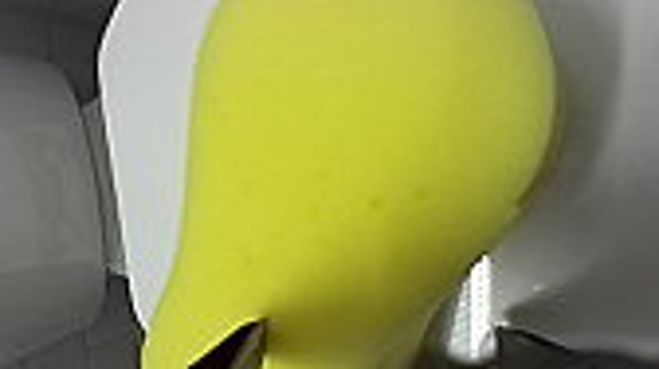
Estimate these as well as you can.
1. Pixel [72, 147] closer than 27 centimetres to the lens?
no
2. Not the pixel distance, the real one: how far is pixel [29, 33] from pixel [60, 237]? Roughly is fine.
33 centimetres
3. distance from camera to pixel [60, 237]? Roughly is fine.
40 centimetres
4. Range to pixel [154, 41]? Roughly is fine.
25 centimetres
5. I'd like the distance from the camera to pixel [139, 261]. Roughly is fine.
32 centimetres
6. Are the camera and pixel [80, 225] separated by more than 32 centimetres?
yes
